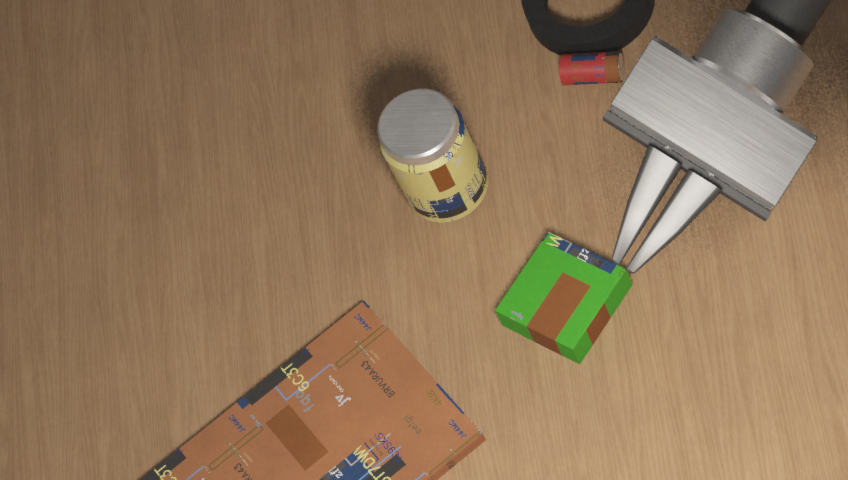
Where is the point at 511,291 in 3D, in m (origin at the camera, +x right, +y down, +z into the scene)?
(0.070, 0.041, 2.096)

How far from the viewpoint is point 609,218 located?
7.018 ft

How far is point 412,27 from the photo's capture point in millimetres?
2278

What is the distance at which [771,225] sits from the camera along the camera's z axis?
2.10 meters

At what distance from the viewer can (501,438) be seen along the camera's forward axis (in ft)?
6.79

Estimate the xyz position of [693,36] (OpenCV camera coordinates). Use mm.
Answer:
(225, -170, 2202)

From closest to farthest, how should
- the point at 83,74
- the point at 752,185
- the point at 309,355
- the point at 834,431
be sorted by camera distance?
the point at 752,185 → the point at 834,431 → the point at 309,355 → the point at 83,74

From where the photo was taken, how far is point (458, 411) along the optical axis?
2.08m

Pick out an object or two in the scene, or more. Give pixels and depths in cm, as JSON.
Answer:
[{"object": "jar", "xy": [432, 155], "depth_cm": 208.6}]

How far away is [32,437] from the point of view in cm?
217.8

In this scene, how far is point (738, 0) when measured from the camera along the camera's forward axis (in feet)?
7.24

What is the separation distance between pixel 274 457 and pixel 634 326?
0.997 ft

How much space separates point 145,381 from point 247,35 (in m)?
0.34

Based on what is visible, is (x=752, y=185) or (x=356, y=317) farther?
(x=356, y=317)

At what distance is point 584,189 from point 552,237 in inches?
2.68

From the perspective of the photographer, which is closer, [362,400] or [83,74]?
[362,400]

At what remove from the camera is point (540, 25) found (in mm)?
2216

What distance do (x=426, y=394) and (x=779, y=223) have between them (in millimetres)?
312
